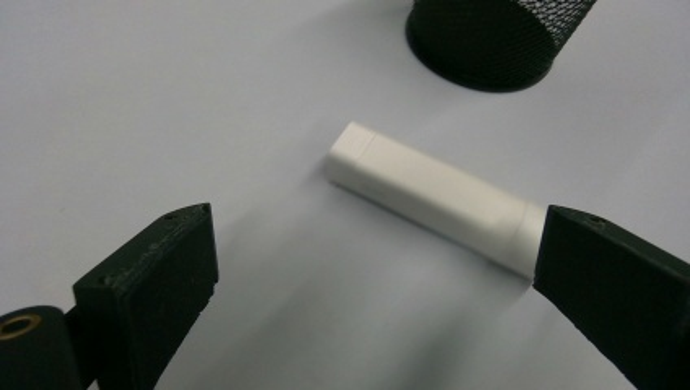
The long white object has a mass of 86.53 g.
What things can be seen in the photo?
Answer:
A long white object, a black mesh holder, two dark gripper fingers and a pale surface
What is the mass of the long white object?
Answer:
The long white object has a mass of 86.53 g.
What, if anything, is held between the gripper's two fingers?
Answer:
Nothing is clearly held
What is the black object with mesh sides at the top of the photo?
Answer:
A mesh pen holder
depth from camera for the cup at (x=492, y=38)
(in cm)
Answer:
15.8
